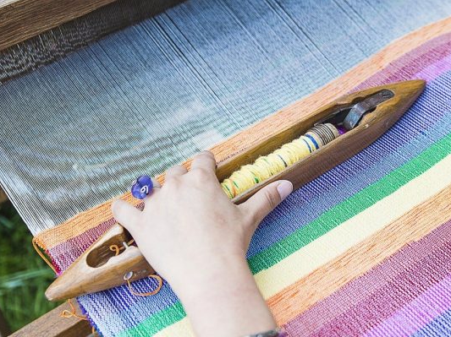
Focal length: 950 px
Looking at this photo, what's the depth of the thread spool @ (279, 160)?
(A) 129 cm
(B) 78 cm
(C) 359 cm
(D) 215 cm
B
